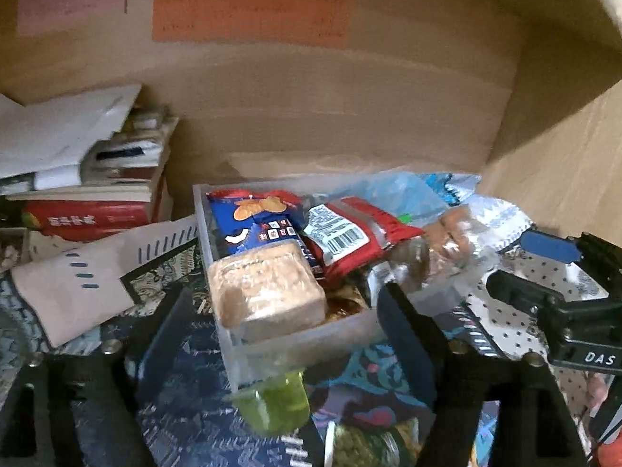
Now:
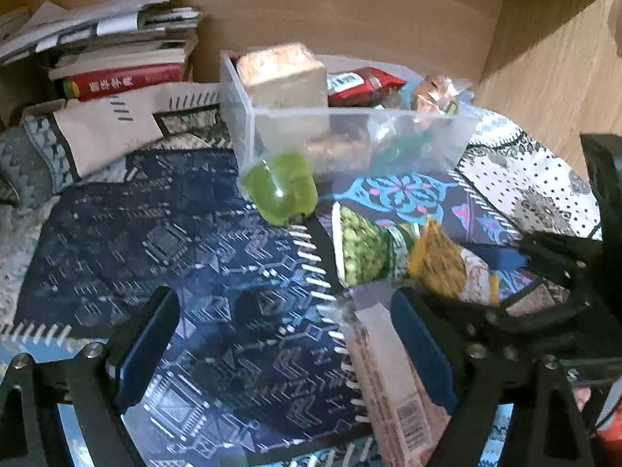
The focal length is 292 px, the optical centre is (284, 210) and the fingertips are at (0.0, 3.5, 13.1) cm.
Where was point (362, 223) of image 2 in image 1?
[356, 441]
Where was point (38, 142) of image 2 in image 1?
[3, 304]
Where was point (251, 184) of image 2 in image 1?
[240, 407]
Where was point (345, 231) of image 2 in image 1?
[337, 454]
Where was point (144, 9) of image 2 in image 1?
[92, 148]
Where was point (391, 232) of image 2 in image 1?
[385, 442]
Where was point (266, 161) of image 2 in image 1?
[254, 390]
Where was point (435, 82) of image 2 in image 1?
[452, 233]
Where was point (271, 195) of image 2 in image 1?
[260, 420]
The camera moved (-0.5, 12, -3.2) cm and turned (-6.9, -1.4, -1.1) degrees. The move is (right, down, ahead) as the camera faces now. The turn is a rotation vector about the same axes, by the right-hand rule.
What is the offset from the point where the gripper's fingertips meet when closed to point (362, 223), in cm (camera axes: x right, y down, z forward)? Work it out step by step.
Match in image 1: (356, 441)
Lens distortion: too large to triangulate
Depth ≈ 18.2 cm
Right of the camera = (x − centre x) × depth / focal length = (362 − 284) × 18.2 / 292 = 4.9 cm
Down from the camera = (y − centre y) × depth / focal length = (223 − 210) × 18.2 / 292 = 0.8 cm
From the fingertips = (right, down, depth) − fingertips = (4.9, 0.8, 18.2) − (0.0, 3.5, 13.1) = (4.9, -2.7, 5.1) cm
Between the fingers? no
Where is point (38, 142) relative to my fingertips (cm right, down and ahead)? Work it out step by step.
Match in image 1: (3, 304)
Lens distortion: too large to triangulate
Depth ≈ 19.4 cm
Right of the camera ≈ -23.0 cm
Down from the camera ≈ -6.3 cm
From the fingertips = (right, down, depth) − fingertips = (-23.0, -6.3, 19.4) − (0.0, 3.5, 13.1) = (-23.0, -9.8, 6.3) cm
Between the fingers? no
